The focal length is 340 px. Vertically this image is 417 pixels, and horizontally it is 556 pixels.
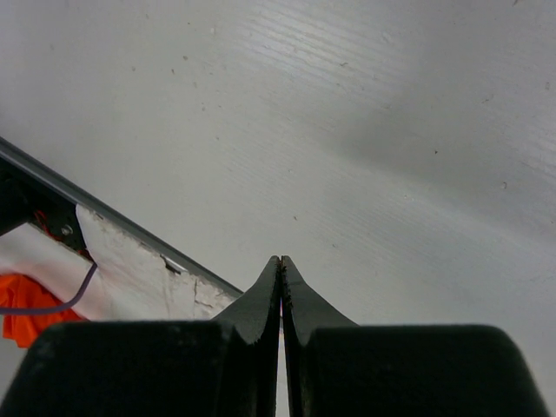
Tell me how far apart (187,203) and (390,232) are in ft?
0.541

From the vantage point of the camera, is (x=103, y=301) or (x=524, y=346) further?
(x=103, y=301)

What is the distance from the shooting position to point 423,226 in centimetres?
19.0

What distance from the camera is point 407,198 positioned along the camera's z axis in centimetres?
18.6

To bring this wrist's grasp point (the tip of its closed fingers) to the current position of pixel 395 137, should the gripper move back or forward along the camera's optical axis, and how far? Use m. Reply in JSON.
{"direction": "forward", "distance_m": 0.022}

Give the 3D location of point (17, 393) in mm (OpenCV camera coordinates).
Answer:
(-24, 16, 30)

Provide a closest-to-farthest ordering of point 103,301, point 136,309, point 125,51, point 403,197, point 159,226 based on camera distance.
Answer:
point 403,197, point 125,51, point 159,226, point 136,309, point 103,301

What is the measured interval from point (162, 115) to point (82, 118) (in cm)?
9.8

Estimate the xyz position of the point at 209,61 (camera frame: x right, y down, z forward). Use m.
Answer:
(-0.044, -0.089, 0.199)

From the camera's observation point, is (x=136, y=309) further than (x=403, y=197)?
Yes

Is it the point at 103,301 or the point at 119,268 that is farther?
the point at 103,301

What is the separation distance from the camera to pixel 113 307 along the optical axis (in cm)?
49.9

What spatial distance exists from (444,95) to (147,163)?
0.226 meters

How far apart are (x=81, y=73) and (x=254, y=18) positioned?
0.165 m

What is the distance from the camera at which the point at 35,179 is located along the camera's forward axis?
37.7cm

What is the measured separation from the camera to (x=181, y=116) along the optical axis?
0.767 ft

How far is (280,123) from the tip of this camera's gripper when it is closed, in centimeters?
8.6

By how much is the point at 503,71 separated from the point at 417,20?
0.133 feet

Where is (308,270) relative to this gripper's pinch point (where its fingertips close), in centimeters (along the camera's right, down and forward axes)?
(1.9, 2.4, 10.6)

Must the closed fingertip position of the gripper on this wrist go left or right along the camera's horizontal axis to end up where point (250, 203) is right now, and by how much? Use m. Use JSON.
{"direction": "left", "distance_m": 0.023}

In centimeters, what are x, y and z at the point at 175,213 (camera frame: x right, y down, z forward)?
(-9.6, -0.1, 29.9)

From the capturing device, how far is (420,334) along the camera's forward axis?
0.109ft

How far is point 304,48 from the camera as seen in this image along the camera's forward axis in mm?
169

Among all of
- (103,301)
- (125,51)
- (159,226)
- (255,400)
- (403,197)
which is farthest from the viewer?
(103,301)

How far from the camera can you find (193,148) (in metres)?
0.244

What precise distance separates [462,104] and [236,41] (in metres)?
0.119

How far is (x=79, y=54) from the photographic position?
24.9 cm
